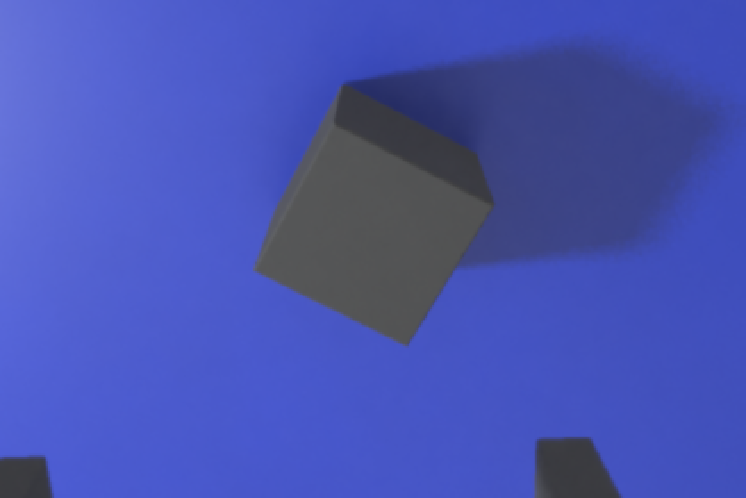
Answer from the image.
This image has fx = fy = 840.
Tell me the horizontal and vertical moves to align the end effector with the block at (375, 216). (in m)
Answer: 0.016 m to the right, 0.006 m up.
What is the fingertip distance to point (632, 338) (m)?
Answer: 0.172 m.
How far forward is the block at (375, 216), measured from the fingertips along where the gripper points (m)?
Answer: 0.091 m.
Looking down from my wrist, is point (489, 315) off to my left?
Answer: No.
Advance the TCP 0.1 m along its approach direction: would it remain short of point (489, 315)?
Answer: Yes.
